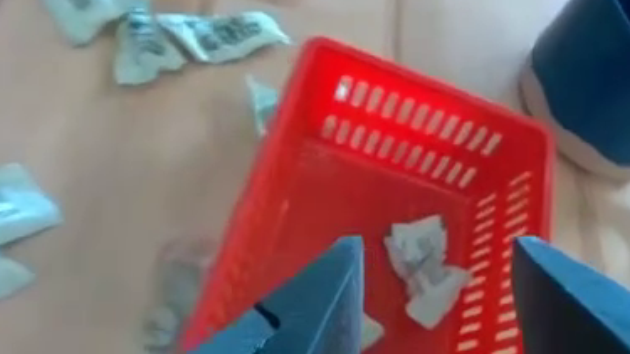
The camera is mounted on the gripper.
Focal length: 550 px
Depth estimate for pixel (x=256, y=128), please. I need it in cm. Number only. 26.1
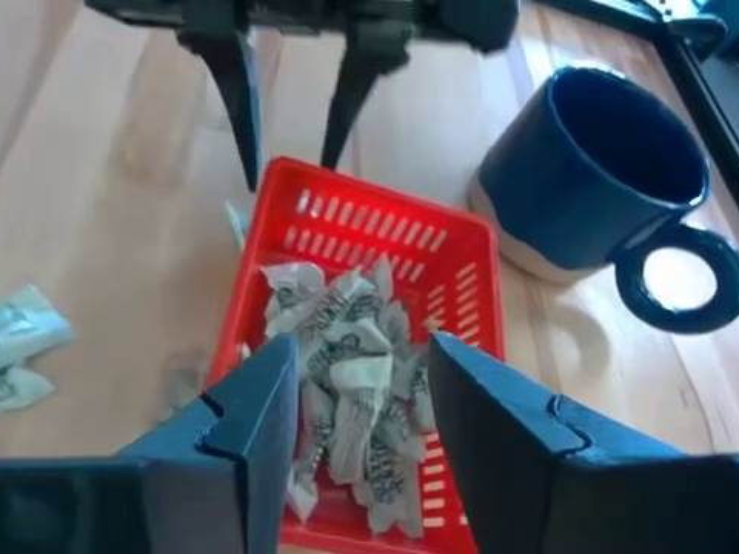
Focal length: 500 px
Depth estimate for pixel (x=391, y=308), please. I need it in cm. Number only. 25.3
